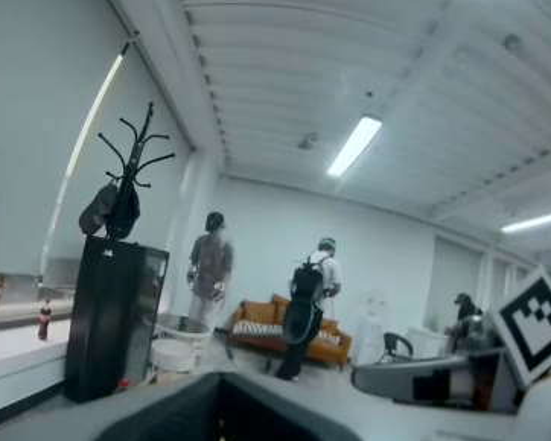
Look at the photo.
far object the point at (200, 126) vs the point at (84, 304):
The point at (200, 126)
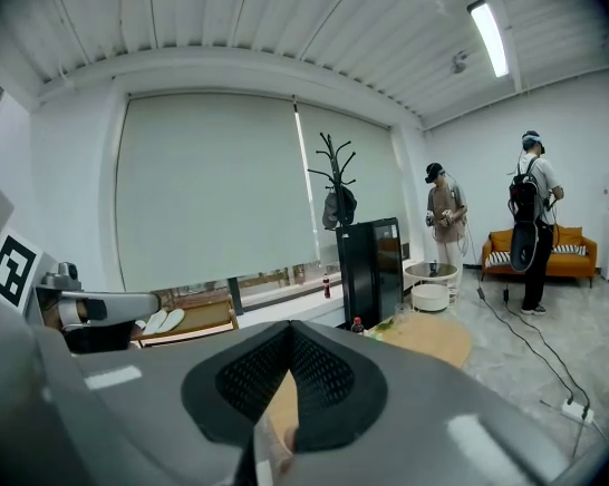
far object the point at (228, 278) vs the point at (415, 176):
The point at (415, 176)
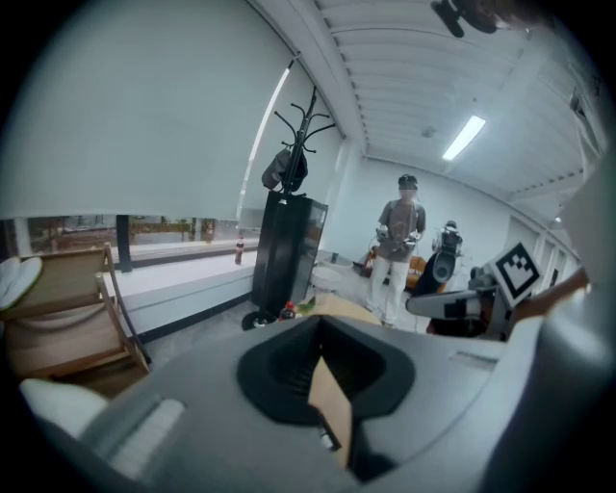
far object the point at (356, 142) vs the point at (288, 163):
The point at (356, 142)
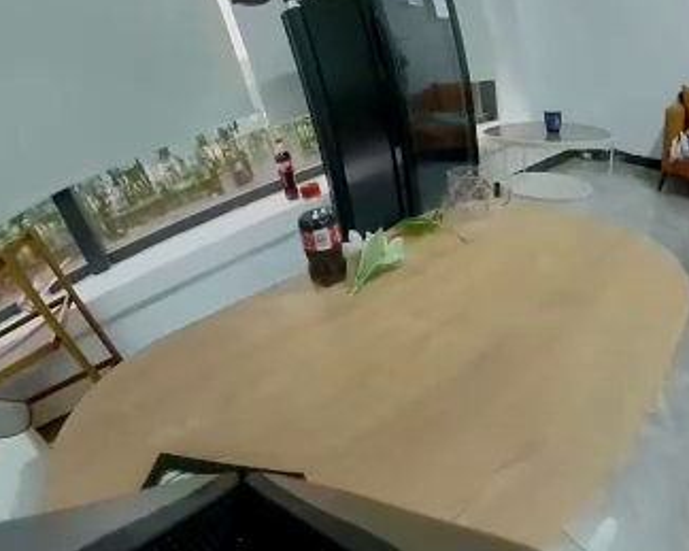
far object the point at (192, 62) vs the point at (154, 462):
The point at (192, 62)
